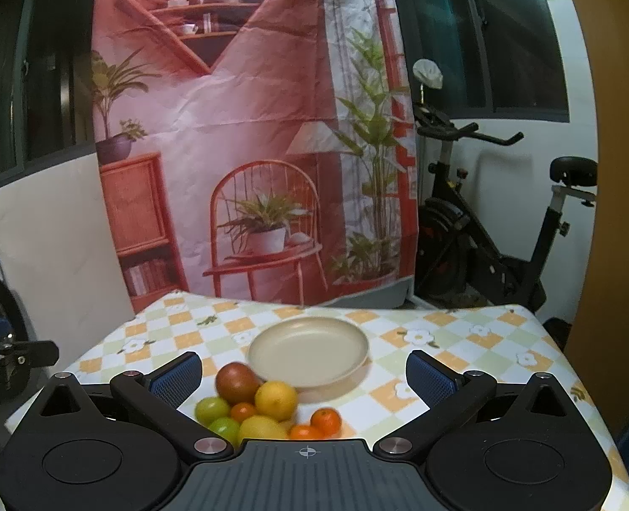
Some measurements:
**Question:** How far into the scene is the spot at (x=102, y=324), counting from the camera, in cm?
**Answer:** 115.1 centimetres

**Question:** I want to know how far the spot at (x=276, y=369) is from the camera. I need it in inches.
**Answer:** 18.5 inches

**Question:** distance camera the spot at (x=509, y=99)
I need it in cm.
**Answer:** 123.4 centimetres

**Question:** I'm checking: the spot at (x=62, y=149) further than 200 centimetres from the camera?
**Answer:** no

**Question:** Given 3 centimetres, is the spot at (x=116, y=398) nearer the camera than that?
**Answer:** no

